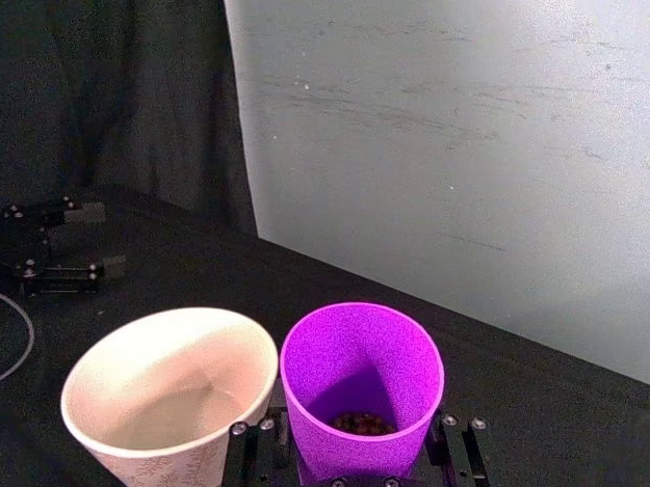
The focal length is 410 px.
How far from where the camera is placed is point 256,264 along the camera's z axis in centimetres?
54.6

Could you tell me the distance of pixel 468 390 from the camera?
0.361 m

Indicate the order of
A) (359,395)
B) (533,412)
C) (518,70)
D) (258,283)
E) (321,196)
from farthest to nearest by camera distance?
(321,196), (518,70), (258,283), (533,412), (359,395)

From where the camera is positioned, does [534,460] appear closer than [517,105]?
Yes

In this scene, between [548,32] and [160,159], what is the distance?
0.753 meters

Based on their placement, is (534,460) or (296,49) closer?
(534,460)

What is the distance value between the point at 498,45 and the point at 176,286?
0.569 m

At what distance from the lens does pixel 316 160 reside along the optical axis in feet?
2.863

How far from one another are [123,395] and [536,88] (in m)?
0.642

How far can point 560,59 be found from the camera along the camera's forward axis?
0.564m

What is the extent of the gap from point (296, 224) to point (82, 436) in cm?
77.4

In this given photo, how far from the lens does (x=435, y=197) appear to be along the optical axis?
0.750m

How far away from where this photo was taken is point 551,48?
565mm

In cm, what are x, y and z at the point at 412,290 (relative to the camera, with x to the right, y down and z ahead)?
(18.4, 9.9, 86.2)

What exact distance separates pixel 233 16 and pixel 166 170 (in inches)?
14.17

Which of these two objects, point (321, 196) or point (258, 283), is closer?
point (258, 283)

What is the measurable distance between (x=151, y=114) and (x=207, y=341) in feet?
2.216

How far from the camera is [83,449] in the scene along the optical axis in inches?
11.97

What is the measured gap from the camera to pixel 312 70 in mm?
797

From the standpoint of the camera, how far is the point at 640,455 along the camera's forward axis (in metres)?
0.309

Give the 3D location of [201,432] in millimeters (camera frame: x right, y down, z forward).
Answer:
(-93, 142, 306)

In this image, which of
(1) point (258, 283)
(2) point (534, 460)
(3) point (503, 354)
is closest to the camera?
(2) point (534, 460)

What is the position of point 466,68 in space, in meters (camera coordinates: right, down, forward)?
(0.222, -0.276, 0.638)
